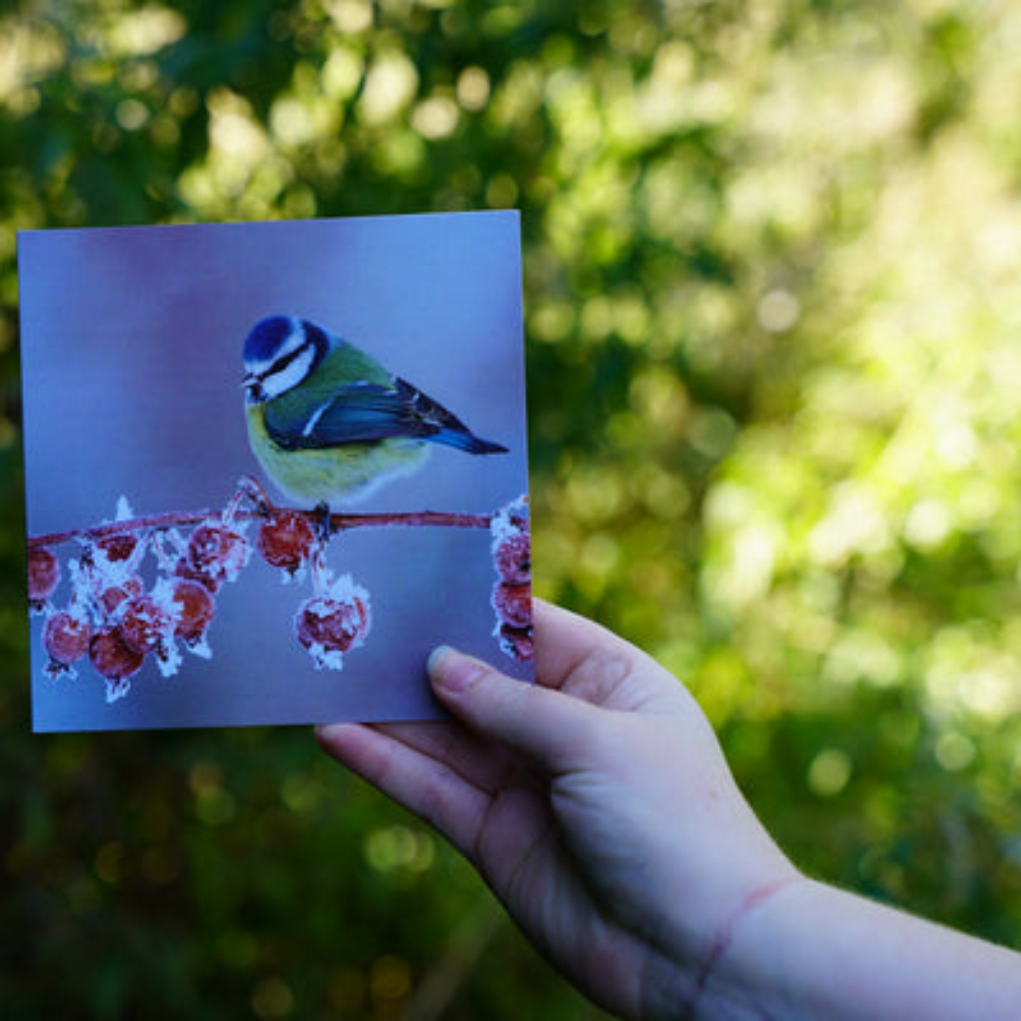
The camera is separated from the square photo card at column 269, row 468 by 50 cm.
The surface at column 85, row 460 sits 50 cm from the camera.
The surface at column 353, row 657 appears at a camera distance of 49 cm.
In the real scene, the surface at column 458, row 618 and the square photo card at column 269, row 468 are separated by 7 cm, point to point.
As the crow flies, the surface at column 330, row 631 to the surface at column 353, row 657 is 1 cm.
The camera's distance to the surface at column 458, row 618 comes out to 49 cm.
